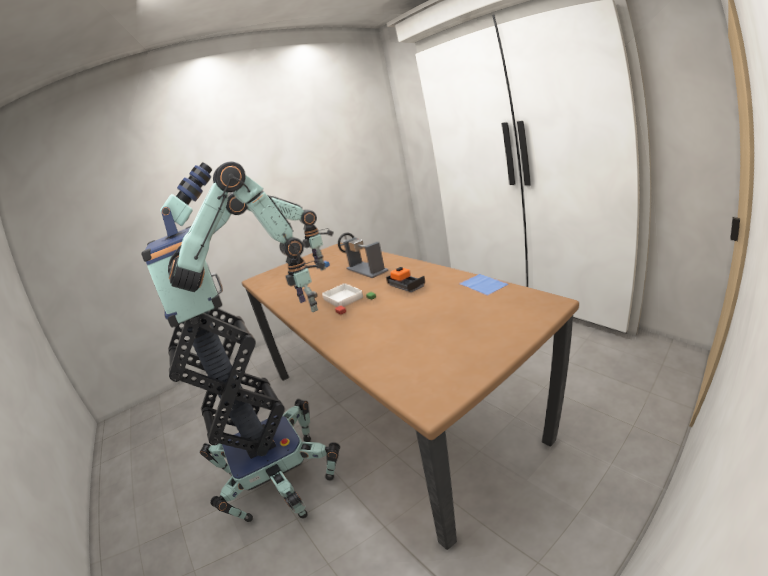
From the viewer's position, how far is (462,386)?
0.909 m

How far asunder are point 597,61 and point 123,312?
369.1 centimetres

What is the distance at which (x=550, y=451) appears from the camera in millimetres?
1444

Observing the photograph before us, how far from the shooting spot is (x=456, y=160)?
8.832ft

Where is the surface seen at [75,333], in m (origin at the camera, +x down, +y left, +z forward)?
(0.358, 2.426, 1.975)

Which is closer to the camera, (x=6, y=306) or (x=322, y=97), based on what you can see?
(x=6, y=306)

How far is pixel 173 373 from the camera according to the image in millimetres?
1085

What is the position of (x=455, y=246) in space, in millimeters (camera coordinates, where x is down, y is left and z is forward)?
(-377, -650, 3115)

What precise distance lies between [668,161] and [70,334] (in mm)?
4358

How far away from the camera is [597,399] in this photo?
1648mm

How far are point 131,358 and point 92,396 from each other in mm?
538

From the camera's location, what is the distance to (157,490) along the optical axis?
1.531 m

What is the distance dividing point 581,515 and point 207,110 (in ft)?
11.303

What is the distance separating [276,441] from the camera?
4.891ft

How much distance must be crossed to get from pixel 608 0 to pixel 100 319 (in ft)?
13.282

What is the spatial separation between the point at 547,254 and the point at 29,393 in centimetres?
367.2

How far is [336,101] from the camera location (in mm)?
2894

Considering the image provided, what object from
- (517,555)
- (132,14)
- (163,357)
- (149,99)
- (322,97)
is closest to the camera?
(517,555)

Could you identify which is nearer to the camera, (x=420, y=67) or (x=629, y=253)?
(x=629, y=253)

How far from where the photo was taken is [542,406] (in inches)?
68.18

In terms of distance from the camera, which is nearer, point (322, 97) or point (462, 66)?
point (462, 66)

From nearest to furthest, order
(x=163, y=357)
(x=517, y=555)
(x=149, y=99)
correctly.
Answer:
(x=517, y=555) < (x=149, y=99) < (x=163, y=357)

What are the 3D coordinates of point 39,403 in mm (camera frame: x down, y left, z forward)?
(743, 2216, 1371)
